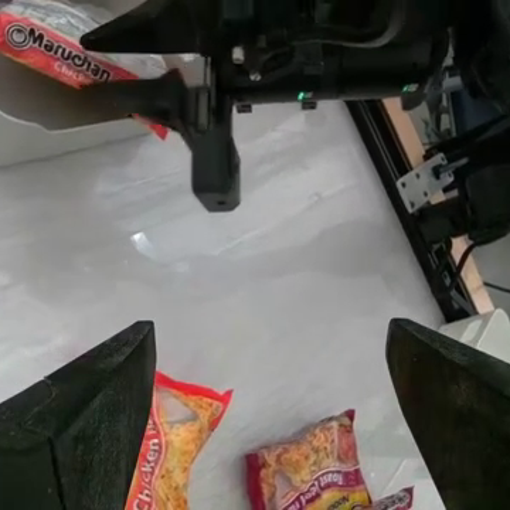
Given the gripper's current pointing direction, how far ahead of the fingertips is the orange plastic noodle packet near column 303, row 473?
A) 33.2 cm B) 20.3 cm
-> B
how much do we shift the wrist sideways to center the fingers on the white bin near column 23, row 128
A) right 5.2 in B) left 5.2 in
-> B
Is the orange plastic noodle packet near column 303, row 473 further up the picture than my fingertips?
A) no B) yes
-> A
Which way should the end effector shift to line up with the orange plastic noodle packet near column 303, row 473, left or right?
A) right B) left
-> A
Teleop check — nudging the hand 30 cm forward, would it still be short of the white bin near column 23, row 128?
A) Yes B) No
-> B
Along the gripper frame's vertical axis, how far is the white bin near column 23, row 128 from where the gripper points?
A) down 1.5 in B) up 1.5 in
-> B
